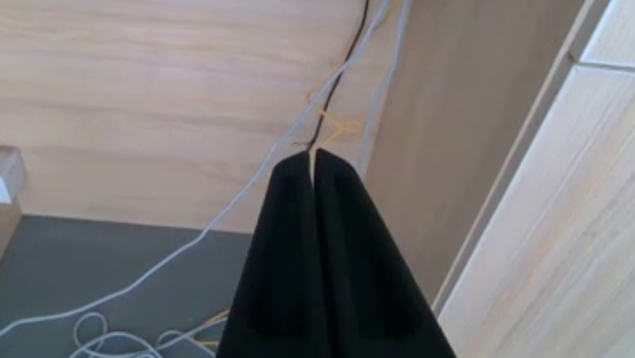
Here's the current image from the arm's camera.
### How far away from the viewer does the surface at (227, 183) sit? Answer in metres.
1.179 meters

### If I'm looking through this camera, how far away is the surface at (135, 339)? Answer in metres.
1.091 meters

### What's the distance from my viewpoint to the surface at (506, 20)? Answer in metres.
0.548 meters

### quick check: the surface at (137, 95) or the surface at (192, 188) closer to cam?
The surface at (137, 95)

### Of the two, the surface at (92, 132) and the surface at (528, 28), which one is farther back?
The surface at (92, 132)

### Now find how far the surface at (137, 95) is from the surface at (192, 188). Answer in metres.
0.241 meters

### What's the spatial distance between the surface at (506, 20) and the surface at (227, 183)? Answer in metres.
0.738 meters

